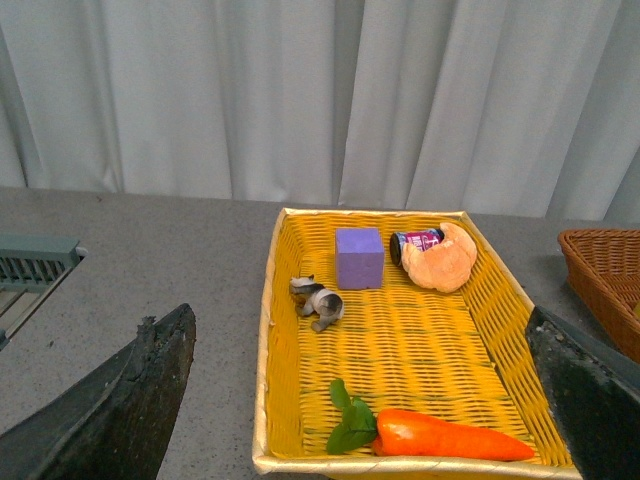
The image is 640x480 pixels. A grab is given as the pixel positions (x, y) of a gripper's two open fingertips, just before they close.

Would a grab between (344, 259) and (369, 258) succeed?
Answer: No

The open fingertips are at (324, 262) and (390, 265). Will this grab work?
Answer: Yes

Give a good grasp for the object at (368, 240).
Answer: [[327, 259], [386, 259]]

